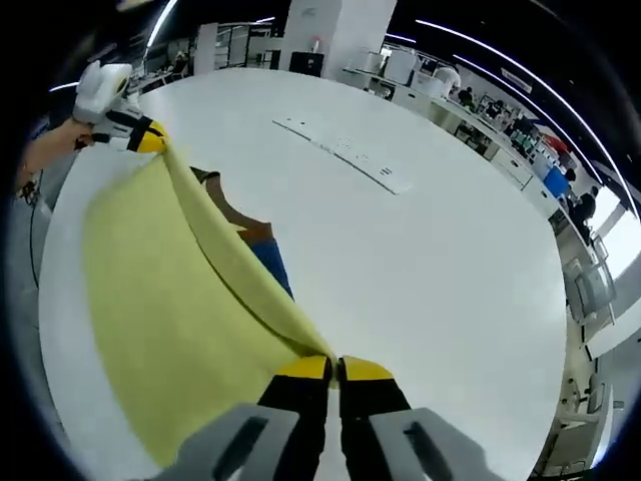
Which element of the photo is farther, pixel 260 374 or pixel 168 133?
pixel 168 133

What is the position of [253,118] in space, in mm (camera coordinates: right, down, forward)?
(-152, -274, 336)

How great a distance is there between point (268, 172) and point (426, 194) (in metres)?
0.22

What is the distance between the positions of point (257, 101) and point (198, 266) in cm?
48.8

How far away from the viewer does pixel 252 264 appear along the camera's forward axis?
0.14m

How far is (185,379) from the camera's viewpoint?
97 mm

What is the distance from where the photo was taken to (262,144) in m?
0.28

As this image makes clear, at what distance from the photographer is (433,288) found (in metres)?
0.19

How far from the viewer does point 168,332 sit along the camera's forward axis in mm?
110

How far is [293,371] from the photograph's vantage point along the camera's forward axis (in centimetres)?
9.0

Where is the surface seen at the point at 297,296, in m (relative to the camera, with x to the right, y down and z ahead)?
(-0.025, 0.030, 0.160)

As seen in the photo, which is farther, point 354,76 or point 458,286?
point 354,76

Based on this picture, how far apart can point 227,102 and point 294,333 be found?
57.6 cm

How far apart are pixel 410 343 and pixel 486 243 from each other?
0.701ft

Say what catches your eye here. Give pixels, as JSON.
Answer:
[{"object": "blue strip", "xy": [272, 266]}]

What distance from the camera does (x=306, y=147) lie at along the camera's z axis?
0.954 ft

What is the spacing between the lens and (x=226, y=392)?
0.10 meters

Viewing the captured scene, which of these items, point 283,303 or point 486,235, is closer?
point 283,303
